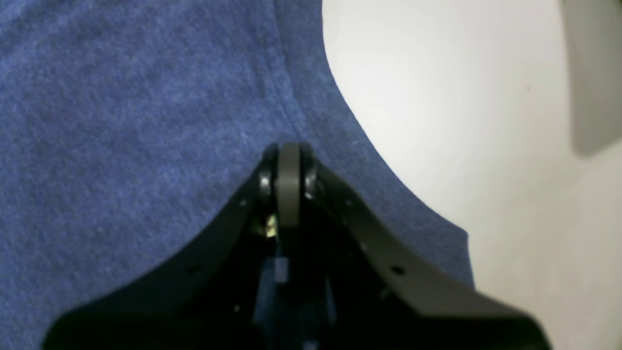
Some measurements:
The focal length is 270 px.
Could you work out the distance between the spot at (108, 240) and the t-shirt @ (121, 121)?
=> 54 millimeters
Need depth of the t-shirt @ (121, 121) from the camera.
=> The camera is 125 millimeters from the t-shirt @ (121, 121).
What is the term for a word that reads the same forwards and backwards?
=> Such a word is called a palindrome.
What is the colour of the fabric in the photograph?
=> The fabric is dark blue.
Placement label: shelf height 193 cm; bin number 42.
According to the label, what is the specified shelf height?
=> The specified shelf height is 193 cm.
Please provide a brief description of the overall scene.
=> A piece of fabric with a visible seam and hem lies spread over a pale, smooth surface. A dark gripper extends into the view from the lower edge, with its tip over the fabric. A soft shadow falls on the surface towards the upper right.
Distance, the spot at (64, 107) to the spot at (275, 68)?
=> My estimate is 99 millimeters.
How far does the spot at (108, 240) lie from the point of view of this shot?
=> That's 115 millimeters.
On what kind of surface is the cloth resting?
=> A plain, off-white surface
